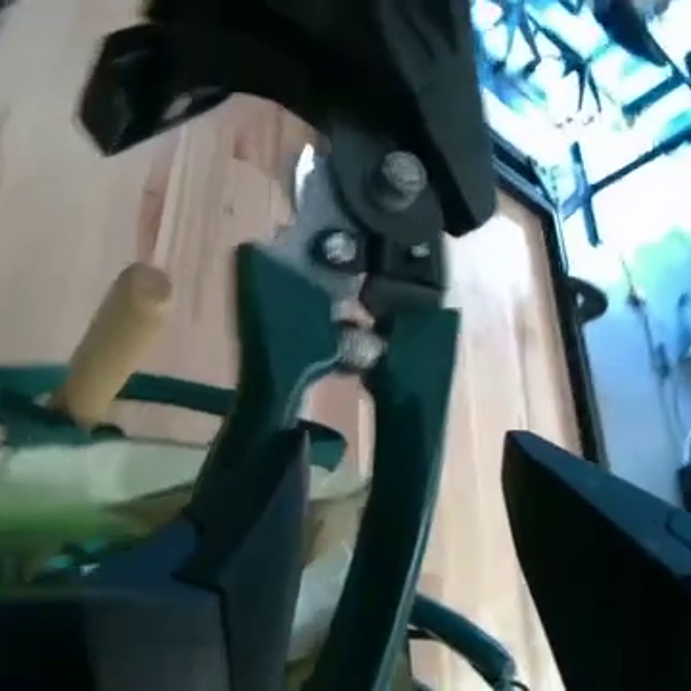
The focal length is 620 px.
* **lateral move to align with the wooden handle (millimeters; use signs: + is right):** -73
* **gripper advance to level with the wooden handle (millimeters):** 64
